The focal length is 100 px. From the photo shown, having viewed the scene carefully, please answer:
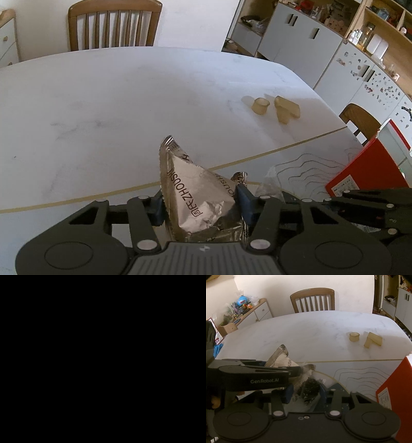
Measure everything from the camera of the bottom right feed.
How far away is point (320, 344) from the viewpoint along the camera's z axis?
0.259 metres

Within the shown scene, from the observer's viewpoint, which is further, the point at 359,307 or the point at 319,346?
the point at 359,307

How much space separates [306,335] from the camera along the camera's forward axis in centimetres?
29.4

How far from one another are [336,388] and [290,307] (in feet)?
3.653

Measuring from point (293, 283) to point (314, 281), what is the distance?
222mm

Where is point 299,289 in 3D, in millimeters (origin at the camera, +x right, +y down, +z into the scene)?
(-85, -797, 803)

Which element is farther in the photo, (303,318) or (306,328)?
(303,318)

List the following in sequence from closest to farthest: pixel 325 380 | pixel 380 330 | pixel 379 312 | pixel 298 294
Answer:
pixel 325 380, pixel 380 330, pixel 298 294, pixel 379 312

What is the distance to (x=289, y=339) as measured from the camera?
0.301m

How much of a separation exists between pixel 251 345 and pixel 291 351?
0.648ft

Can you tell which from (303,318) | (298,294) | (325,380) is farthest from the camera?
(298,294)

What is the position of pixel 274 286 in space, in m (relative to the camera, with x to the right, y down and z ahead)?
(-0.370, -0.855, 0.768)

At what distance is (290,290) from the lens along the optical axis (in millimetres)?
821

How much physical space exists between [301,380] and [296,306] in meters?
0.986

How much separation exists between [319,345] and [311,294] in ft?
2.749

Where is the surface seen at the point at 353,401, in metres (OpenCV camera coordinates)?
(0.039, 0.032, 0.070)

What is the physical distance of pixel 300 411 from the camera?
16.2 centimetres

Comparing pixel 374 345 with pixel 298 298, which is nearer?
pixel 374 345

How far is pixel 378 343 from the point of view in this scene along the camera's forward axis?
0.214m

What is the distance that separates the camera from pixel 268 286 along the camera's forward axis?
0.758 metres

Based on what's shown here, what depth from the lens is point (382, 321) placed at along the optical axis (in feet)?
0.953

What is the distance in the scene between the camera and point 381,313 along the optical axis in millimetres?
1688

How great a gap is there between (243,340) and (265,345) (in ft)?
0.626
